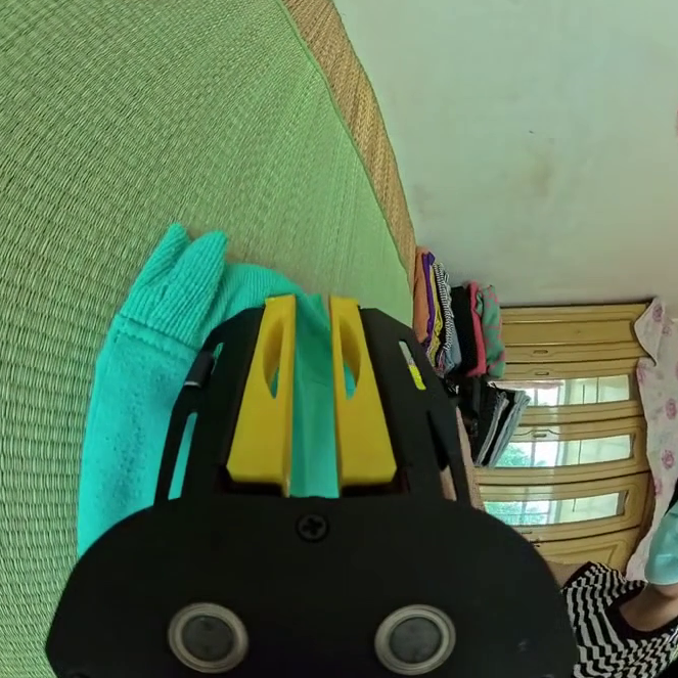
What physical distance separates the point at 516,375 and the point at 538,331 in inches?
13.03

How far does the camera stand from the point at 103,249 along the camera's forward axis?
0.11 meters

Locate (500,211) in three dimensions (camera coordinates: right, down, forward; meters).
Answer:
(0.636, -0.474, 0.950)

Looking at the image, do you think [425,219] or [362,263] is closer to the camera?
[362,263]

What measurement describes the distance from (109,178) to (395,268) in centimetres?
73.6

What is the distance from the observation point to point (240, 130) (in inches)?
7.69

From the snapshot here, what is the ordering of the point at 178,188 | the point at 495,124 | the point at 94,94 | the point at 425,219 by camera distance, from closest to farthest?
the point at 94,94 → the point at 178,188 → the point at 495,124 → the point at 425,219

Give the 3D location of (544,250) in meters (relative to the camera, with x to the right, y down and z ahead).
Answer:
(0.990, -0.394, 1.137)

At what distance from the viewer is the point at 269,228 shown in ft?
0.81

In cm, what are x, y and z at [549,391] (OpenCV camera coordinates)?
(136.5, 36.2, 158.4)

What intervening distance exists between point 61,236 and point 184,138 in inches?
4.29

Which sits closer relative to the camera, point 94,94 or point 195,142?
point 94,94

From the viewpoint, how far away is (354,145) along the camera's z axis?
0.45 metres

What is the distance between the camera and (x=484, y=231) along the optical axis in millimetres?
1089

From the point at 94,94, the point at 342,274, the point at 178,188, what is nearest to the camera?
the point at 94,94

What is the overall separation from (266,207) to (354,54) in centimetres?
57.0

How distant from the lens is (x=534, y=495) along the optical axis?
4.833 ft

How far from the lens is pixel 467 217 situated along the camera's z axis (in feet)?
3.34

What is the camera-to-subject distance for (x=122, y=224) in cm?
11.8

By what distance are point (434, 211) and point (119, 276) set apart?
1112 mm

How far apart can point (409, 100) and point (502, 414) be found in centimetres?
145.9

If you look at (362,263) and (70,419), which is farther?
(362,263)

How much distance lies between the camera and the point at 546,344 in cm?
162.7
